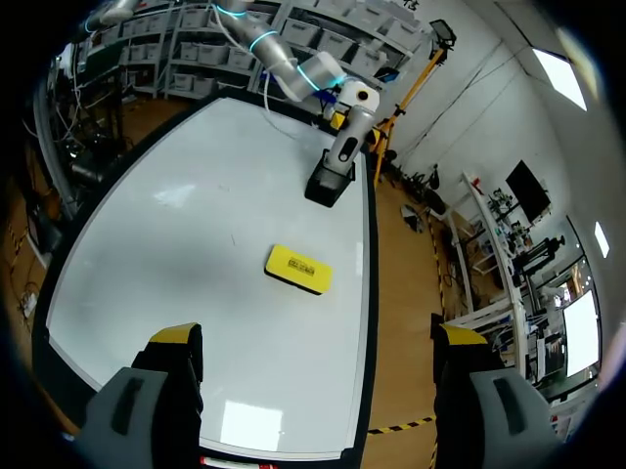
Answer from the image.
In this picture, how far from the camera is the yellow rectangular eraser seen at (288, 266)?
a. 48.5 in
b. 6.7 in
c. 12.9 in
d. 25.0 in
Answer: c. 12.9 in
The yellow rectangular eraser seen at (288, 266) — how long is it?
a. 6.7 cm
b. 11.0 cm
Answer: b. 11.0 cm
